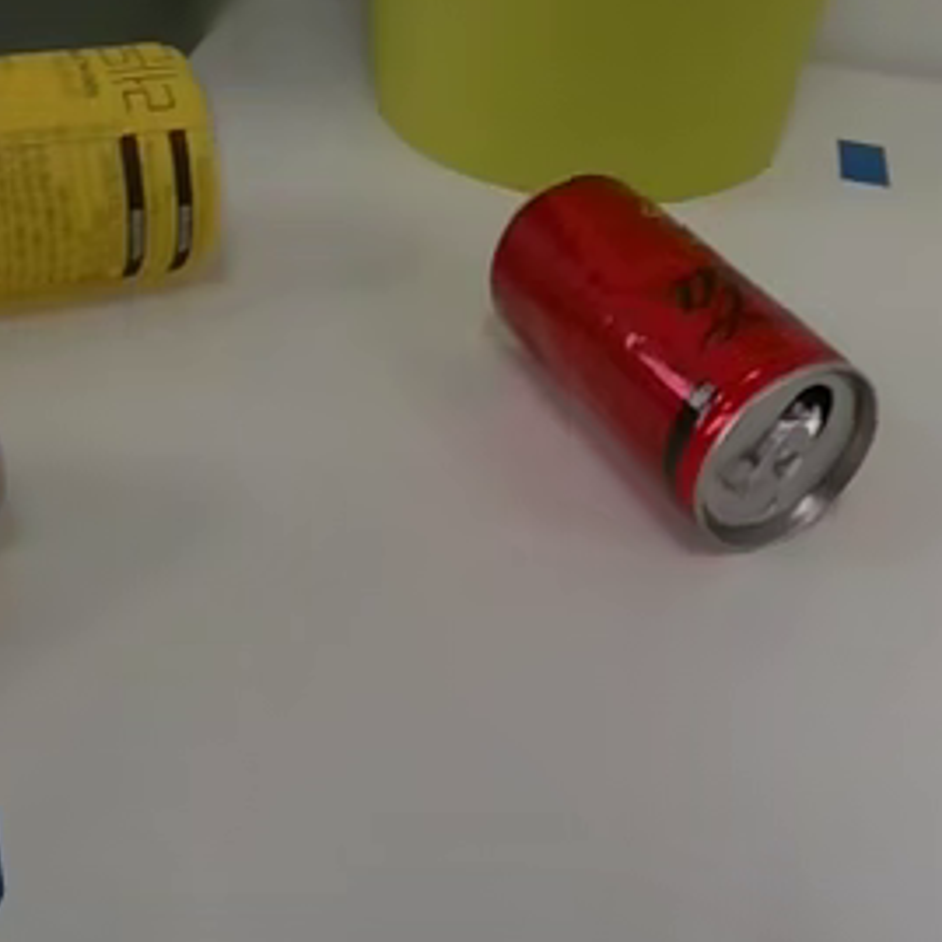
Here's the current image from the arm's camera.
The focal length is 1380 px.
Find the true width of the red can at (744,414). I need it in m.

0.050 metres

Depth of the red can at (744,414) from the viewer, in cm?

30.5 centimetres

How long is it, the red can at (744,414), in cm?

11.1 centimetres

